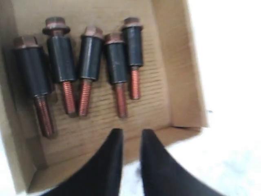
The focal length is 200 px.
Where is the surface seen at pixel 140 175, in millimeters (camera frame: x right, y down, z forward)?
(11, 95, 223)

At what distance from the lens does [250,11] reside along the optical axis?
323 mm

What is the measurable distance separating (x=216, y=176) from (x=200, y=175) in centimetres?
2.8

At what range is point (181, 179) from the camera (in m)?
0.069

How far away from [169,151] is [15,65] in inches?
7.29

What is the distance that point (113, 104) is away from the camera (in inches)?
8.41

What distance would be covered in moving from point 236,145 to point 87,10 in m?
0.265

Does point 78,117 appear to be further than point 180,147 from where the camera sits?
No

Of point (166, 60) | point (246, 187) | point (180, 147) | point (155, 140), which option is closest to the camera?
point (155, 140)

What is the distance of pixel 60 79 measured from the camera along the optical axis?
176 millimetres

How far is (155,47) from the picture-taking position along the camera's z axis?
22.9 cm

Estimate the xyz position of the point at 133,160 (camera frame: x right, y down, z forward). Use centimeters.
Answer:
(0.2, 6.1, 17.3)

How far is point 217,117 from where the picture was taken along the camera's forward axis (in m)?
0.278

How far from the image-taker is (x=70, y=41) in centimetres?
19.7

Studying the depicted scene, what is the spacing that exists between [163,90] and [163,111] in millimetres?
24

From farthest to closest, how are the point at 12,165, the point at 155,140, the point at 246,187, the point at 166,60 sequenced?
the point at 246,187, the point at 166,60, the point at 12,165, the point at 155,140

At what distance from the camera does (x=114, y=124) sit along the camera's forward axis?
21.1 centimetres

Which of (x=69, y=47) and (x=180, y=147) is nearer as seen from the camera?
(x=69, y=47)

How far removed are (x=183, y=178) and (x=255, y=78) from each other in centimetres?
30.6

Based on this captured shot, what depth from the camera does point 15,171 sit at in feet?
0.467

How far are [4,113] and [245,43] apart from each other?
328 mm

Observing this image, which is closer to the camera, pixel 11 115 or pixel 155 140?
pixel 155 140

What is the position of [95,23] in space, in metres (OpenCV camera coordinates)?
(-0.037, -0.068, 0.210)
